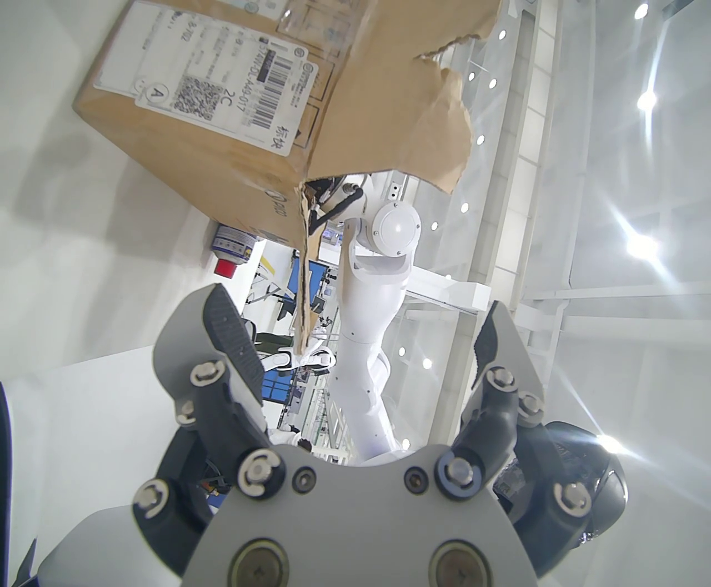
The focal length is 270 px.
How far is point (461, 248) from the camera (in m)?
6.03
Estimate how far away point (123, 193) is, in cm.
22.3
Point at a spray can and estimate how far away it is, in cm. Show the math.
Position in the image: (233, 245)
Edges: (212, 246), (248, 259)
Size in pixels = √((248 - 212)² + (259 - 246)²) = 38 px
Actual size ≈ 6.3 cm
Distance = focal length × actual size / size in pixels = 270 × 6.3 / 38 = 44.8 cm
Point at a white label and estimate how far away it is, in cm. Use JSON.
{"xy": [238, 82], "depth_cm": 17.1}
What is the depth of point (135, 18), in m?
0.16
